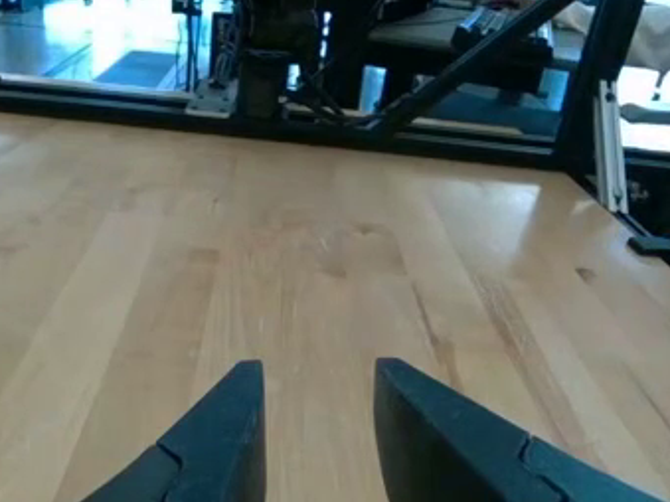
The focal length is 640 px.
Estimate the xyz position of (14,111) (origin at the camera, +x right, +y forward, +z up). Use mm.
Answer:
(-364, 691, 159)

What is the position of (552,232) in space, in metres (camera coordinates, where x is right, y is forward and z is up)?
(0.189, 0.594, 0.016)

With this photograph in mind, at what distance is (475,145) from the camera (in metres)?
0.75

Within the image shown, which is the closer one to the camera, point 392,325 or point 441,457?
point 441,457

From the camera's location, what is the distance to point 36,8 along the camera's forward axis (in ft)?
15.20

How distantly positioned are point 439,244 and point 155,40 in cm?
408.9

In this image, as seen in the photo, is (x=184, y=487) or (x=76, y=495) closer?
(x=184, y=487)

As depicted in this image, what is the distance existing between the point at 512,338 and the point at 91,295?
26.8cm

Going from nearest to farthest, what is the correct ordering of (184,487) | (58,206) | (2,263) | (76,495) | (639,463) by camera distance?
(184,487), (76,495), (639,463), (2,263), (58,206)

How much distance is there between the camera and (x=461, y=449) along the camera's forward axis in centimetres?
7.4

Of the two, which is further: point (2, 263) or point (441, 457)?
point (2, 263)

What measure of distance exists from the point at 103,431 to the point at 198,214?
25.9 cm

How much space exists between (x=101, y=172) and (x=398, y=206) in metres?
0.27

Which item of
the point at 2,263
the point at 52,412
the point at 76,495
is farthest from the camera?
the point at 2,263

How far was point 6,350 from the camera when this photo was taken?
12.88 inches

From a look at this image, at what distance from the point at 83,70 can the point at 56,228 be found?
10.763ft

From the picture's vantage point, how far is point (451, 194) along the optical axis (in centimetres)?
64.8

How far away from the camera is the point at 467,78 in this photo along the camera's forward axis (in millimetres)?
721

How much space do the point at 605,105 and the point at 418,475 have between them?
706 mm

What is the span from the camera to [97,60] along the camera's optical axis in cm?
360.9

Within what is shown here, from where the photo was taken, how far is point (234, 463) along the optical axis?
0.07 metres

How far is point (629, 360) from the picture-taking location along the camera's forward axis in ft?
1.38

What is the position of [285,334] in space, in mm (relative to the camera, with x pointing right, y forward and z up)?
(-31, 384, -51)
